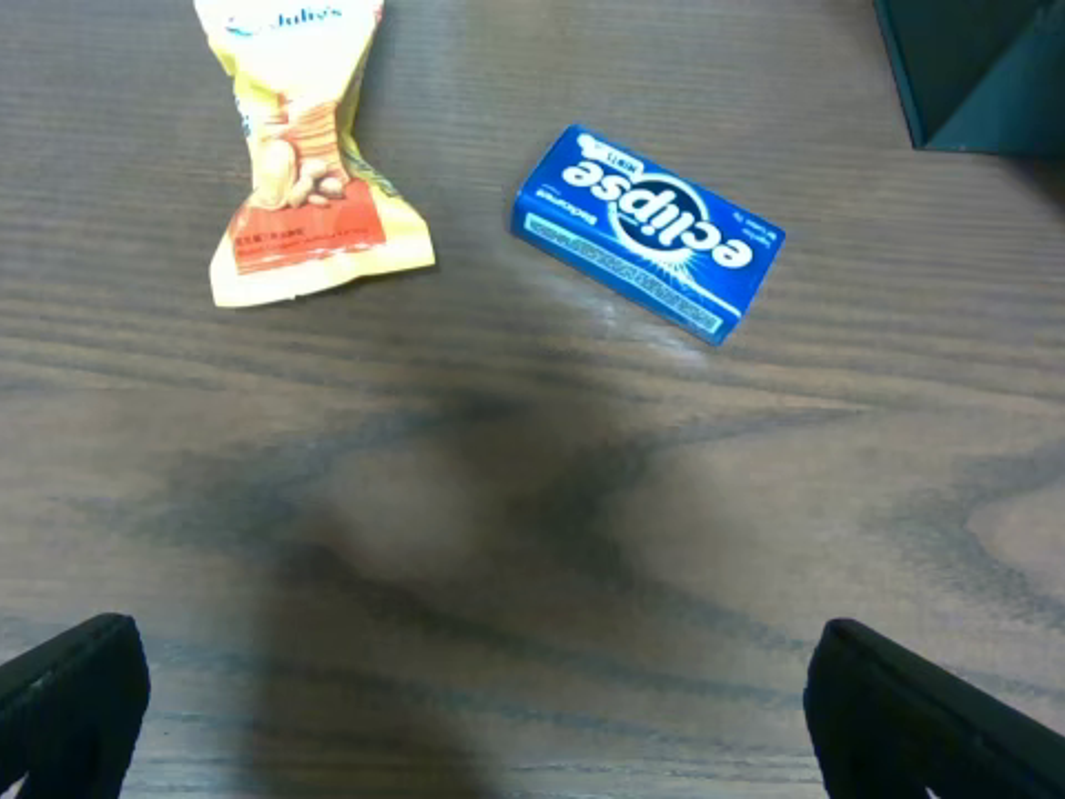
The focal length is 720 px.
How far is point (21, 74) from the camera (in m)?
0.257
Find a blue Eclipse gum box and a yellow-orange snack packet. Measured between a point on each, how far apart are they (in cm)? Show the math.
Blue Eclipse gum box: pixel (626, 220), depth ≈ 21.5 cm
Yellow-orange snack packet: pixel (325, 225), depth ≈ 21.0 cm
Offset across the image ≈ 8.9 cm
Depth offset = 21.5 − 21.0 = 0.5 cm
Total distance = √(offset across the image² + depth offset²) = √(8.9² + 0.5²) = 8.9 cm
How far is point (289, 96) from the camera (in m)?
0.218
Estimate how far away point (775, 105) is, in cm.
26.7
